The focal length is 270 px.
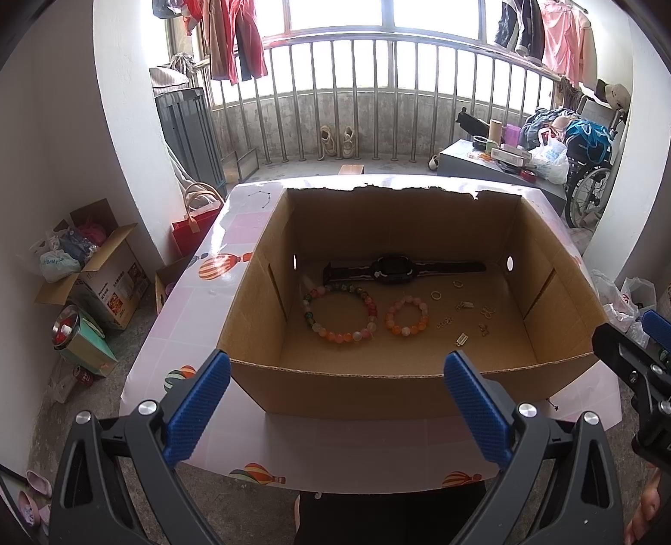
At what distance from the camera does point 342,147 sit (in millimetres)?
1970

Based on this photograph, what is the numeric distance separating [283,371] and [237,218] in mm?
411

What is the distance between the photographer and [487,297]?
0.999 feet

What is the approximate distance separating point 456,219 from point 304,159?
2.012 metres

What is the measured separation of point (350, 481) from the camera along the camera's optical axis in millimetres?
171

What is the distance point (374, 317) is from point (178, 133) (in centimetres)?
137.1

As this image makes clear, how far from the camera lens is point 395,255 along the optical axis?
0.349 metres

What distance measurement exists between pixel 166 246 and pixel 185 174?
39.5 centimetres

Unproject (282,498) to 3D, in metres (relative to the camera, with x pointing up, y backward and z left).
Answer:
(-0.603, -0.504, 0.140)

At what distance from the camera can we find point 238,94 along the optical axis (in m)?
1.688

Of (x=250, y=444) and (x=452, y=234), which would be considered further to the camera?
(x=452, y=234)

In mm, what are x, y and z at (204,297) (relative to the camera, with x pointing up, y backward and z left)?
(-33, -335, 182)

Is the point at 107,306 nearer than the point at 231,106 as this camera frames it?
Yes

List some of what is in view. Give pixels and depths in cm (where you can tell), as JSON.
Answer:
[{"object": "cardboard box", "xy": [356, 385], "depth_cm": 15.1}, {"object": "small bead bracelet", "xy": [408, 315]}, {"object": "black watch", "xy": [394, 269], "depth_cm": 33.0}, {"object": "table", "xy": [192, 301], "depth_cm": 32.9}, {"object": "large bead bracelet", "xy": [341, 312]}]

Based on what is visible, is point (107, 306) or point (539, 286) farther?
point (107, 306)

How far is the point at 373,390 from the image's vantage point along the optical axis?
0.509 feet

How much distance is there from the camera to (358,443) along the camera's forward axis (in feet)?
0.643

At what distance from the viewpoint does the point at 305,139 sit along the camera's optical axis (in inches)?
77.10
